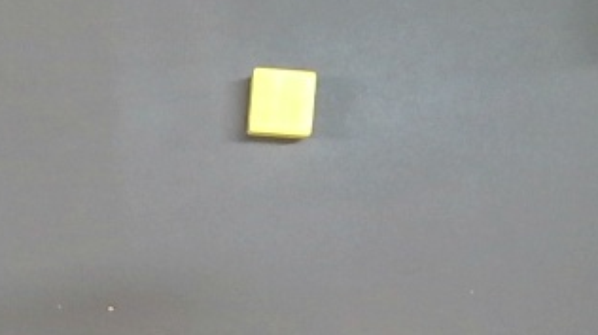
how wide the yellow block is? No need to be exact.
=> 5cm.
